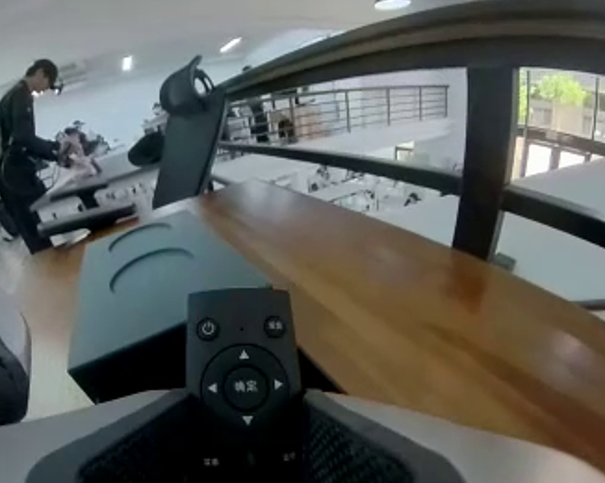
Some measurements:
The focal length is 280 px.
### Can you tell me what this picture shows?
A gripper holds a remote above a wooden surface with a dark box on it, in a bright indoor space with railings and people in the background.

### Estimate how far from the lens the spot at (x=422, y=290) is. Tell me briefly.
The spot at (x=422, y=290) sits about 27.1 cm away.

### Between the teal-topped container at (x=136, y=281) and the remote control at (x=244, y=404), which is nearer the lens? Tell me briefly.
Going with the remote control.

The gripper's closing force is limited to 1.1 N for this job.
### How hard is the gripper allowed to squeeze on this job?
Its closing force is limited to 1.1 N.

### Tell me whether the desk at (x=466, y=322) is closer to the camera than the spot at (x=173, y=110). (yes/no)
Yes

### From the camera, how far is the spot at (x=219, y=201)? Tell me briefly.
59.4 cm.

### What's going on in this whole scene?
The view looks over a gripper and a wooden surface beside a dark railing, with a box resting on the wood. Beyond the railing is a large, white-walled interior with a lower level and another railed walkway. On the left, a person in dark clothes stands near some desks and office chairs.

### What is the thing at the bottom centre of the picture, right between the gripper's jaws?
It is a black remote control with a ring of arrow buttons.

